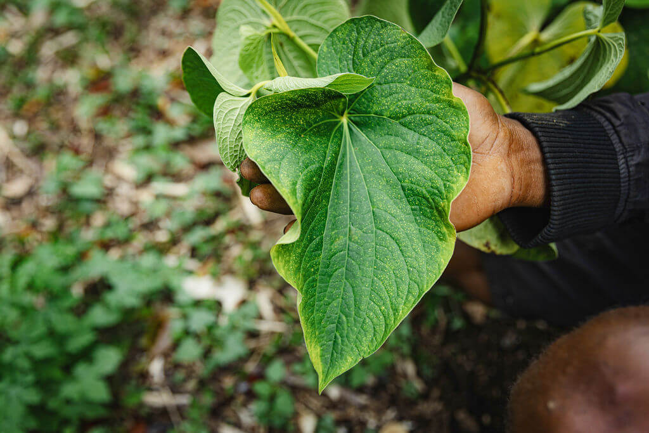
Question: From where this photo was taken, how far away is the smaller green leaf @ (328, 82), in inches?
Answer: 12

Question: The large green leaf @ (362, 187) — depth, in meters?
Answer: 0.33

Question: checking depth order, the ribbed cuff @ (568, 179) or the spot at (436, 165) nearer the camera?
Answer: spot at (436, 165)

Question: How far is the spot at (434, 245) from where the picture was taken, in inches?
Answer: 13

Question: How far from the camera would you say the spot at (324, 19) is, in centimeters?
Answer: 40

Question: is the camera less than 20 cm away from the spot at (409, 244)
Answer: No

